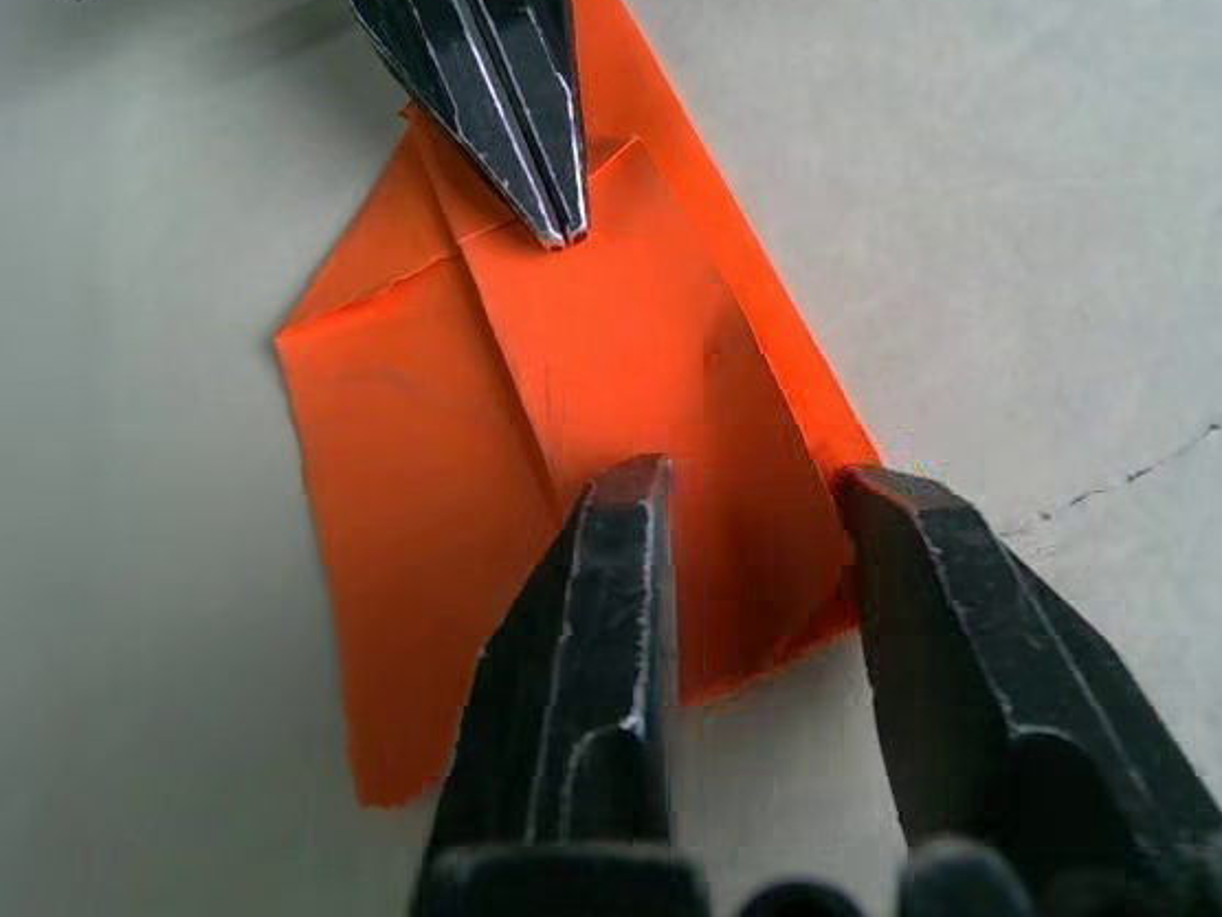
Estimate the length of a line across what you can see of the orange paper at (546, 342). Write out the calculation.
Actual size ≈ 7.4 cm
Opposite edges: (305, 478), (748, 230)
Apparent size = sqrt((748 - 305)^2 + (478 - 230)^2) = 508 px
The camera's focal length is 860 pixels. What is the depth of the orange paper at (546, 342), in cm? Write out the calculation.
Depth = focal length * actual size / apparent size = 860 * 7.4 / 508 = 12.5 cm
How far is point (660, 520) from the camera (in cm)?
8.5
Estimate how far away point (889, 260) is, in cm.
12.1
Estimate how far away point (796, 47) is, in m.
0.139
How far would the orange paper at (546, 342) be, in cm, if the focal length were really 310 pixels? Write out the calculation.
Depth = focal length * actual size / apparent size = 310 * 7.4 / 508 = 4.5 cm
